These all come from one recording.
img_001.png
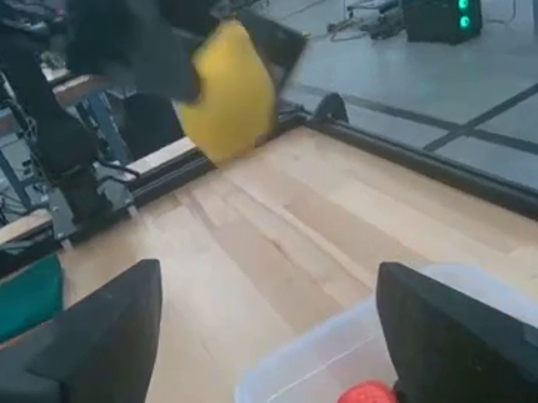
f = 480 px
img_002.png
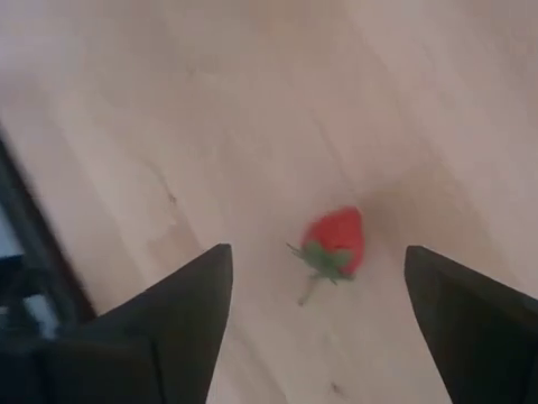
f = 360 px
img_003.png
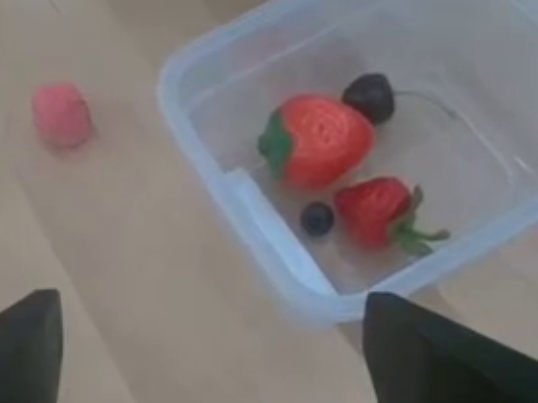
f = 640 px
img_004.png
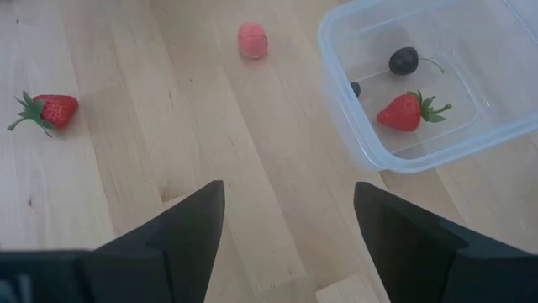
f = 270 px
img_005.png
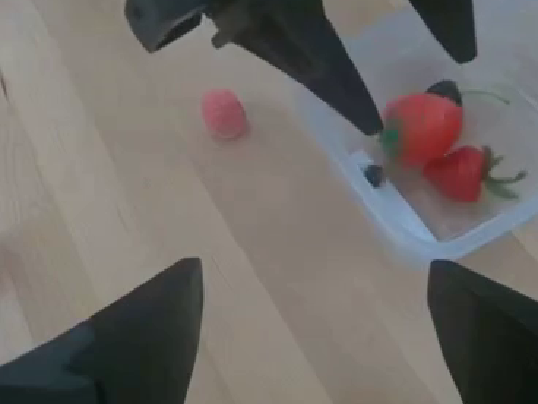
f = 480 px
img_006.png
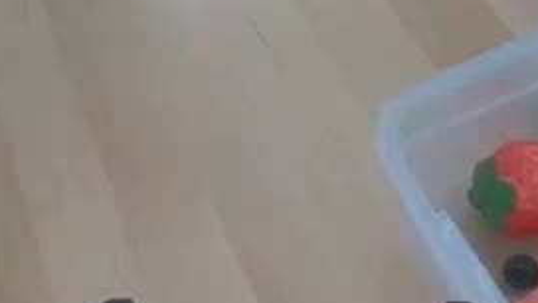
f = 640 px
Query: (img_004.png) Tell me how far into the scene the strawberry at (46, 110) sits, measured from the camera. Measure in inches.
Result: 9.6 in
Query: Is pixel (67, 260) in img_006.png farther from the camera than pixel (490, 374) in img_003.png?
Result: Yes
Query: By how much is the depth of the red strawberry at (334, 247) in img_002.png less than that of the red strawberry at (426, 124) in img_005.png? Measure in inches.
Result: 3.9 in
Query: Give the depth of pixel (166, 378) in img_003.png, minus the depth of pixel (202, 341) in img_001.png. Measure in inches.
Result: -6.9 in
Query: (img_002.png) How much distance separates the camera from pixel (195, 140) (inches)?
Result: 8.7 in
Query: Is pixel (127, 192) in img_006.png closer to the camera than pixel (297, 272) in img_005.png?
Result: No
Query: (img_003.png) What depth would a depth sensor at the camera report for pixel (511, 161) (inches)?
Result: 13.1 in
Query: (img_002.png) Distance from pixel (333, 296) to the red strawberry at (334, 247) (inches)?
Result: 1.6 in
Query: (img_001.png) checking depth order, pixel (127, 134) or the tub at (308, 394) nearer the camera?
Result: The tub at (308, 394)
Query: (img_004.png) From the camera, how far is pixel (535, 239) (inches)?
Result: 9.0 in
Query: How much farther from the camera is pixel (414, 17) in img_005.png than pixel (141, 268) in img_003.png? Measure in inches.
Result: 2.0 in
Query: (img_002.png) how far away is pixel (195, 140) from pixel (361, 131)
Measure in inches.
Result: 3.8 in
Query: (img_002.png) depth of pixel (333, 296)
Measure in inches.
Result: 7.9 in
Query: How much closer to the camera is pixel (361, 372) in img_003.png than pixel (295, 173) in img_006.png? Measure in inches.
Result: 2.2 in
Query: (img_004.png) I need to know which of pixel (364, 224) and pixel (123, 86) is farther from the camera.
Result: Pixel (123, 86)
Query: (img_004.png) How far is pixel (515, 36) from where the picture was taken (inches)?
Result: 11.0 in
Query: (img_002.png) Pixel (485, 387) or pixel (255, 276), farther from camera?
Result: Pixel (255, 276)
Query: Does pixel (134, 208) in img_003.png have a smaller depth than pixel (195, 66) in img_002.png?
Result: No
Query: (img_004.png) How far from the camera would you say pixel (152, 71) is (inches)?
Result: 10.9 in
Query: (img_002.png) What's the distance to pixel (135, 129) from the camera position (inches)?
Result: 9.1 in
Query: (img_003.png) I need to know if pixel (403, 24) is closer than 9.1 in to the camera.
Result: No
